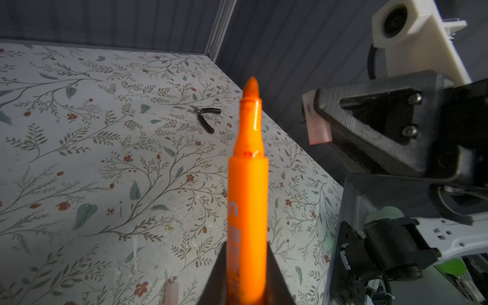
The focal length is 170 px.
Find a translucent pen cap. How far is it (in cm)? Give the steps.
Location: (316, 126)
Endpoints: (312, 90), (321, 143)
Apparent span = √((321 - 312)² + (143 - 90)²) = 54 px
Real span ≈ 3.6 cm
Depth = focal length × real span / apparent span = 170 × 3.6 / 54 = 11.3 cm
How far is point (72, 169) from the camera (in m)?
0.242
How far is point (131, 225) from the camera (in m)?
0.236
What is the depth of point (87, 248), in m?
0.202
